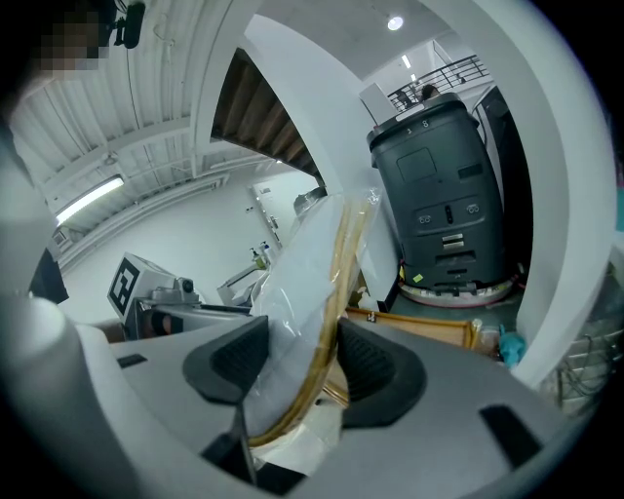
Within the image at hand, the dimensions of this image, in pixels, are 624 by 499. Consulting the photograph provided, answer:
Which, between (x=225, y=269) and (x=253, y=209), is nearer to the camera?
(x=225, y=269)

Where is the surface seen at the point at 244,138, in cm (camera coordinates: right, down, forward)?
(-88.3, -164.6, 179.2)

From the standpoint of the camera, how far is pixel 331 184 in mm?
734

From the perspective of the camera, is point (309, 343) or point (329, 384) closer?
point (309, 343)

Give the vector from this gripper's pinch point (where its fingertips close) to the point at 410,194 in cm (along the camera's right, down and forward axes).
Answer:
(51.5, -31.6, 47.9)

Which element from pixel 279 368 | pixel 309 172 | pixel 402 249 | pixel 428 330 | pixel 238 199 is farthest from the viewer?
pixel 238 199

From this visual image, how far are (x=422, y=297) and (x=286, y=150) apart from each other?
2603 mm

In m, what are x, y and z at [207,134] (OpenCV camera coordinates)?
(-1.258, -1.497, 1.418)

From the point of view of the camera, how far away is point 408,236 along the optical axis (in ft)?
2.271

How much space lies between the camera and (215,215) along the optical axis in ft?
9.035

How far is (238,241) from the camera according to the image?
2.961 m

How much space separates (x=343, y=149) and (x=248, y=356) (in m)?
0.989

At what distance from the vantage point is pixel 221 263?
2.717 m

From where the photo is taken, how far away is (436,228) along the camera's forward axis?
556 millimetres

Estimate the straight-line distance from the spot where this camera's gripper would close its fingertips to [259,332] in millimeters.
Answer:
31

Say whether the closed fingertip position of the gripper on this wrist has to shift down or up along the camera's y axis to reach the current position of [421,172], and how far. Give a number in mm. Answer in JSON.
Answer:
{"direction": "up", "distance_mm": 397}

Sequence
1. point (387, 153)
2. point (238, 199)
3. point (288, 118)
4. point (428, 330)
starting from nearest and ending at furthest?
point (428, 330)
point (387, 153)
point (288, 118)
point (238, 199)

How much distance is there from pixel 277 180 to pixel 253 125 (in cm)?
203.4

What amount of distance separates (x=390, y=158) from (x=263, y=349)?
2.713 feet

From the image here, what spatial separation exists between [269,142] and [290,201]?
184.0 centimetres

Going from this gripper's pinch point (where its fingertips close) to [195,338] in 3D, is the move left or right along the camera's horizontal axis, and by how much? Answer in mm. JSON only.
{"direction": "left", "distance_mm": 38}

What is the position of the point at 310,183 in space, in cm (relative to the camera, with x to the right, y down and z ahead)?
(19.5, -196.5, 415.4)

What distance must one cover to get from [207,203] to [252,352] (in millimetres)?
3424

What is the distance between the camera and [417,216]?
1.984 feet

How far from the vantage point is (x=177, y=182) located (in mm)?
2202

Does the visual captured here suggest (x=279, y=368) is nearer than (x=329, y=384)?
Yes

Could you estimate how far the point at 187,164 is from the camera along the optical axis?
1.877 m
